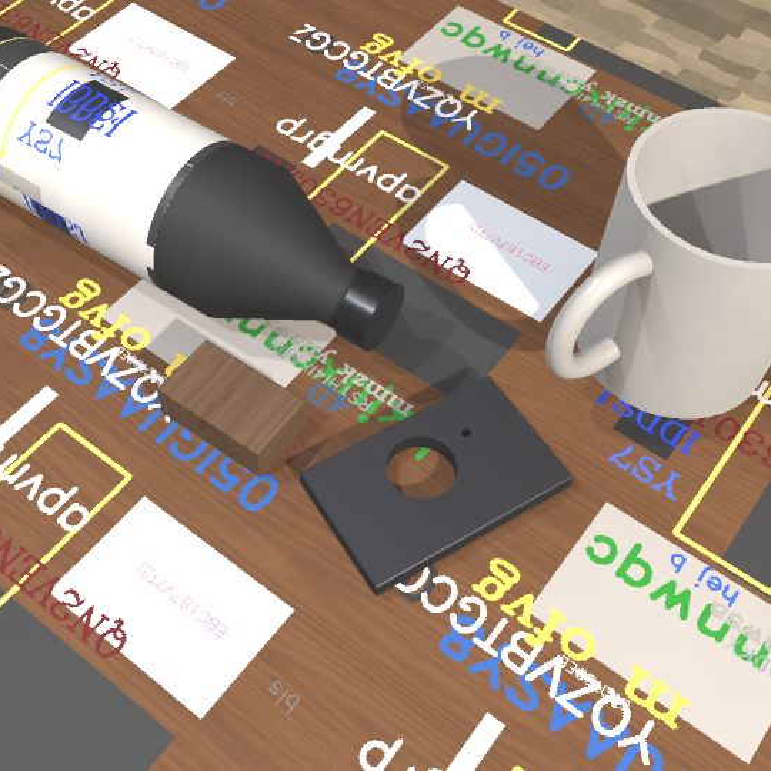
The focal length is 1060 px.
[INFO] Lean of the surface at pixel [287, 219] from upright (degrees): 63
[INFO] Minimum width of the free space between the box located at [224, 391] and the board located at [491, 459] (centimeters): 1.4
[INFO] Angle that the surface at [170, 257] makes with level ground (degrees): 69
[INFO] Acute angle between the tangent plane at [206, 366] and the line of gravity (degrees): 90
